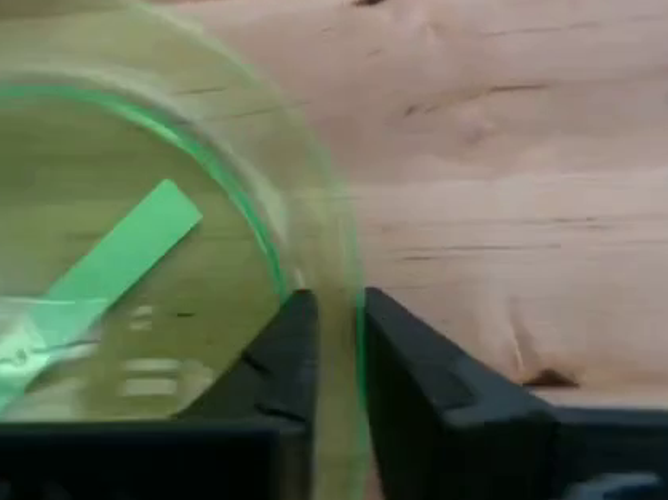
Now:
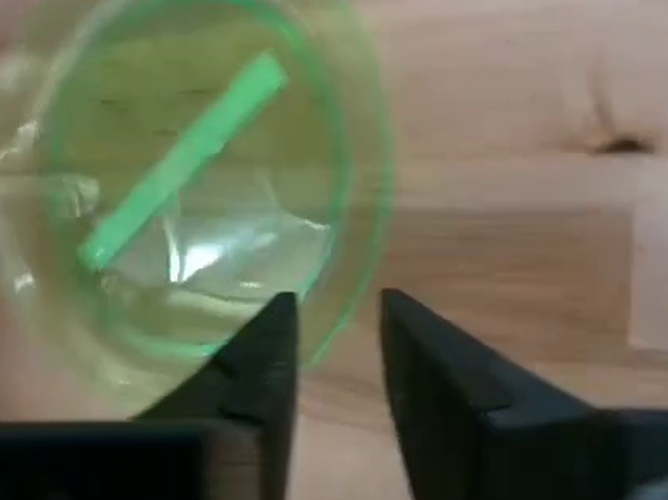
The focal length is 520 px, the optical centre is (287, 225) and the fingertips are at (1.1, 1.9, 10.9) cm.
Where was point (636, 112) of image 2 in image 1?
[559, 344]
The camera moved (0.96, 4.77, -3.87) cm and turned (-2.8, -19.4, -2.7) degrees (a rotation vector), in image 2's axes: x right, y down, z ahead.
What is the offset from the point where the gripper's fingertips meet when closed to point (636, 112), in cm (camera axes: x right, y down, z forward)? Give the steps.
In image 1: (559, 344)
Lens distortion: small
Corrected for the turn = (559, 344) rotated by (2.8, 19.4, 2.7) degrees = (831, 369)
Disparity in y = 369 - 112 = 257 px
Pixels from centre = 369 - 225 = 144 px
Depth = (focal length * move down - pixels from centre * move ahead) / disparity = (520 * 4.77 - 144 * (-3.87)) / 257 = (2480.4 - (-557.28)) / 257 = 3037.68 / 257 = 11.8 cm
Right of the camera = (x - centre x) * depth / focal length = (636 - 287) * 11.8 / 520 = 7.9 cm
Down from the camera = (y - centre y) * depth / focal length = (112 - 225) * 11.8 / 520 = -2.6 cm
From the fingertips = (right, down, depth) - fingertips = (7.9, -2.6, 11.8) - (1.1, 1.9, 10.9) = (6.8, -4.5, 0.9) cm
Between the fingers? no
